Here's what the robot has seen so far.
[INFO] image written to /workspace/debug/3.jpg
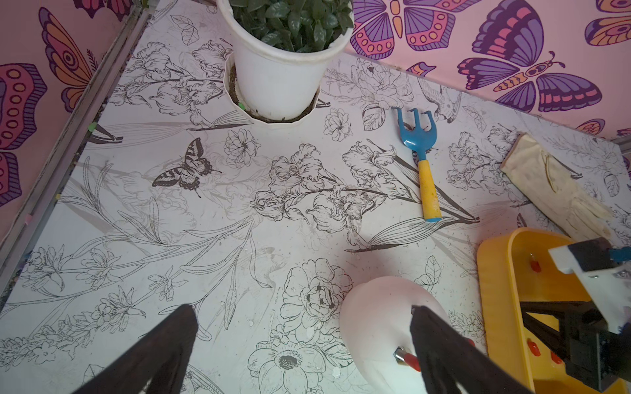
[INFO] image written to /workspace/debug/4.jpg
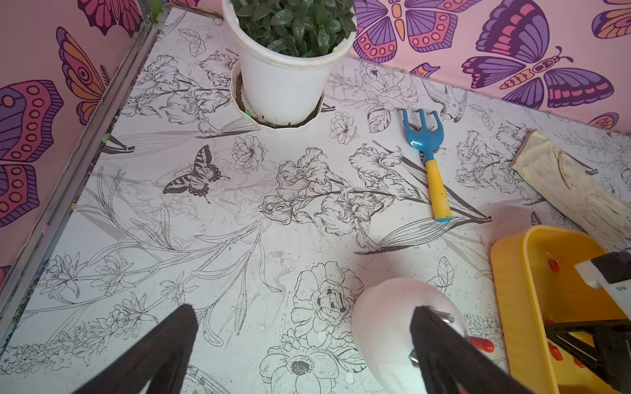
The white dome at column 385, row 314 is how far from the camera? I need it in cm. 23.1 centimeters.
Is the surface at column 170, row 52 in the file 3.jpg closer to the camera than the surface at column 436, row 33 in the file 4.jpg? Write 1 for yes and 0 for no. 1
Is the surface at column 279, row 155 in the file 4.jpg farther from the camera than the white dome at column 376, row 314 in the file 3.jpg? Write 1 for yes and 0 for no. 1
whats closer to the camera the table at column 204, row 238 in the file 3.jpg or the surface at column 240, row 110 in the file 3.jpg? The table at column 204, row 238 in the file 3.jpg.
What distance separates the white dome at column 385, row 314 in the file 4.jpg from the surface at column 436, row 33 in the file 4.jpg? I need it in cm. 49.1 centimeters.
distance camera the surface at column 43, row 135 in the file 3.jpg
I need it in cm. 31.5 centimeters.
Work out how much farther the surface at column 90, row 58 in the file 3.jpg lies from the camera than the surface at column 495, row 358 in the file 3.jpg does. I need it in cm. 5.0 centimeters.
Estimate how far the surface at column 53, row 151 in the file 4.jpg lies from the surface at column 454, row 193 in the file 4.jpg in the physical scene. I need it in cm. 64.4 centimeters.
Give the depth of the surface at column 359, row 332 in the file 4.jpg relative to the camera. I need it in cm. 25.5 centimeters.
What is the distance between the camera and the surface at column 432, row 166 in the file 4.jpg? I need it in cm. 38.8 centimeters.
